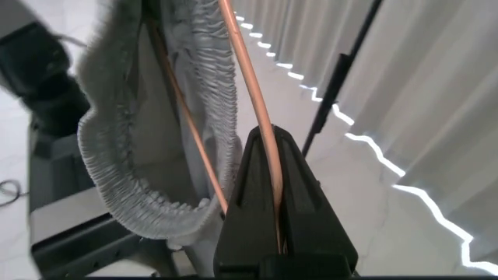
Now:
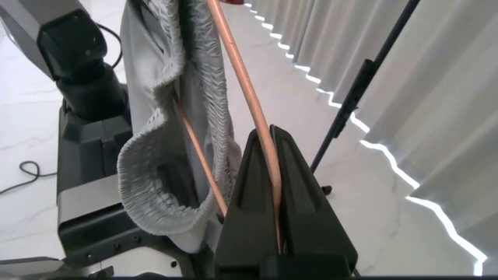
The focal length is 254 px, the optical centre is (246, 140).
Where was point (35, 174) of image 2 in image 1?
[15, 194]
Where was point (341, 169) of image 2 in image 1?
[328, 163]
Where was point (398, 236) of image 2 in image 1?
[387, 225]
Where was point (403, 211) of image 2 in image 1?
[391, 199]
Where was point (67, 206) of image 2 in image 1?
[40, 225]
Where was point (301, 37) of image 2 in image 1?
[281, 35]
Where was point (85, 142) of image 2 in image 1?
[56, 159]
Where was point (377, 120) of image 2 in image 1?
[360, 113]
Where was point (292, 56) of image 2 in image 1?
[274, 54]
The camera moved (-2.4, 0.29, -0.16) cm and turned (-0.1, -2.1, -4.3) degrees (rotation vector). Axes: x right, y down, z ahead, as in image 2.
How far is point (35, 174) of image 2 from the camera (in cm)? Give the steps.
Same point in image 1: (15, 194)
Lens distortion: small
With the camera's turn undone = (15, 194) rotated by (0.1, 2.1, 4.3) degrees = (28, 175)
Parallax in x = 28 - 35 = -7 px, too small to triangulate
Depth by eye: about 109.1 cm
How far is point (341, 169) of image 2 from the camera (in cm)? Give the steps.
Same point in image 1: (328, 163)
Lens distortion: small
With the camera's turn undone = (328, 163) rotated by (0.1, 2.1, 4.3) degrees = (336, 169)
Parallax in x = 336 - 341 = -5 px, too small to triangulate
Depth by eye: about 139.2 cm
